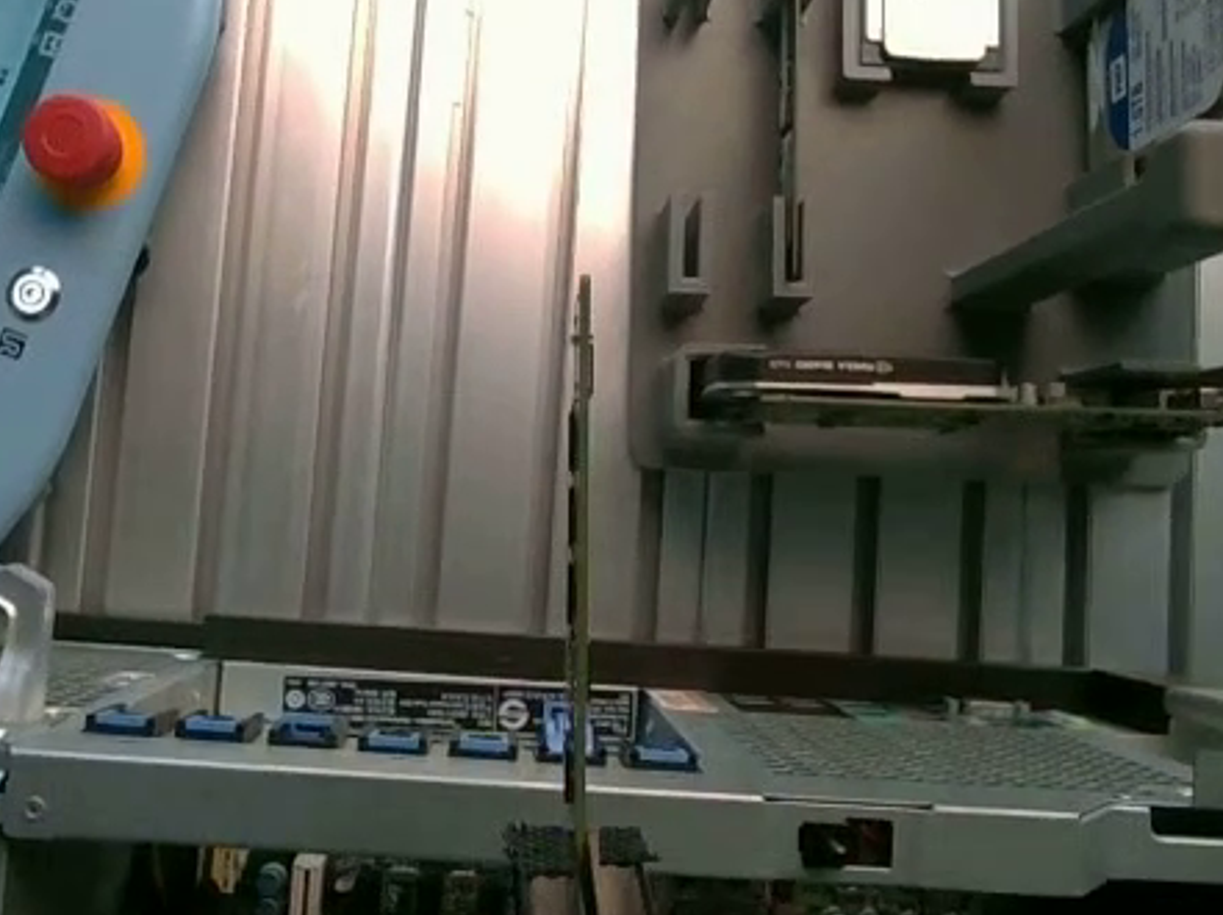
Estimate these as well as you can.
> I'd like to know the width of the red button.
3.1 centimetres
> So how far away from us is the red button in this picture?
34.3 centimetres
